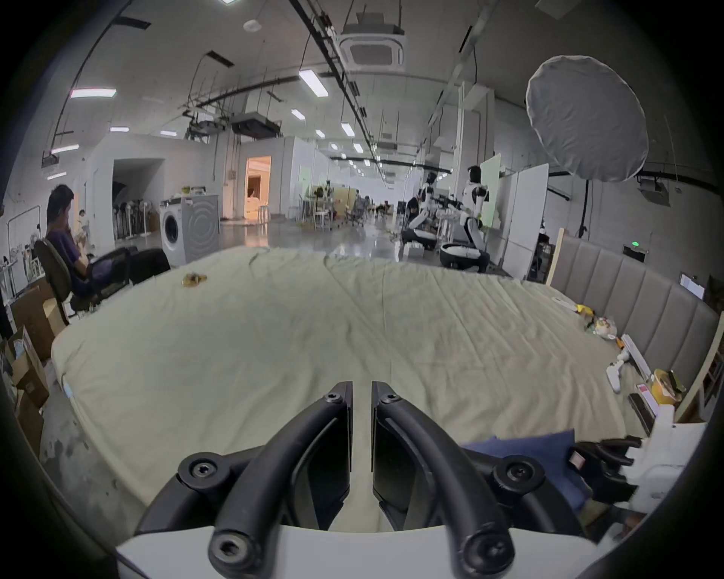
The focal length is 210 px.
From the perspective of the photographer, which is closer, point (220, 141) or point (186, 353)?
point (186, 353)

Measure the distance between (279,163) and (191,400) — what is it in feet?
24.356

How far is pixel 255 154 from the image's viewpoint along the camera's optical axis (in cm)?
570.7

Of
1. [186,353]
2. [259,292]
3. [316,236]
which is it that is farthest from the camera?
[316,236]

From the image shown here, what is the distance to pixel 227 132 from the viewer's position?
16.107 ft

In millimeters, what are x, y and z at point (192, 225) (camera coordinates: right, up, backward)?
(-1842, 706, -1793)

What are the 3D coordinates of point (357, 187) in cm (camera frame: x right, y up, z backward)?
(-14.1, 347.9, -667.0)

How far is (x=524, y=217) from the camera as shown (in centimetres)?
243.1

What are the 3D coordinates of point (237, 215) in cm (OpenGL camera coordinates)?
(-427.7, 260.5, -629.5)

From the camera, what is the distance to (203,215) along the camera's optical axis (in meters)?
1.905

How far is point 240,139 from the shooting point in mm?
5504

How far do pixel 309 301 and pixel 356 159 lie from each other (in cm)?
743.1

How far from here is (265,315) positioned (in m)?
0.467

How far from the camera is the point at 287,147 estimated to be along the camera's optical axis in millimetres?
5611

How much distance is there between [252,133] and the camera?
199.06 inches

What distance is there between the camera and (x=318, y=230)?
17.046ft

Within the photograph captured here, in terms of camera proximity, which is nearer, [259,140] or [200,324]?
[200,324]

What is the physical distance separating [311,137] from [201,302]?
8109 millimetres

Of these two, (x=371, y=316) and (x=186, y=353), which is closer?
(x=186, y=353)

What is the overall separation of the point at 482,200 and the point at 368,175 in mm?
5212

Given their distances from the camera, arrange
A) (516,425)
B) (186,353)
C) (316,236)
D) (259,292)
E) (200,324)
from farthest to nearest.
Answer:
1. (316,236)
2. (259,292)
3. (200,324)
4. (186,353)
5. (516,425)

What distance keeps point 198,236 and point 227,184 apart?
5510 mm

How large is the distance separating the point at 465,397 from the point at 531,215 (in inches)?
122.89
